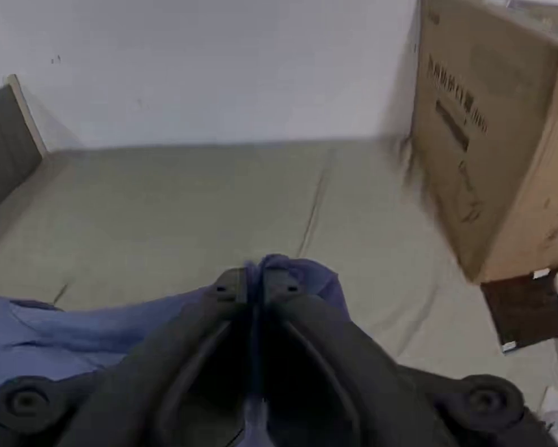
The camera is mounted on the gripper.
Need depth of the spot at (51, 271) from the camera. In centimetres, please. -> Around 72.0 cm.
Need depth of the spot at (204, 305) from the camera. In centimetres, please. -> Around 9.2 cm.
Need depth of the spot at (91, 11) from the camera. In centimetres, please. -> Around 75.2 cm.
Need depth of the spot at (316, 84) from the camera. In centimetres, please. -> Around 94.5 cm.
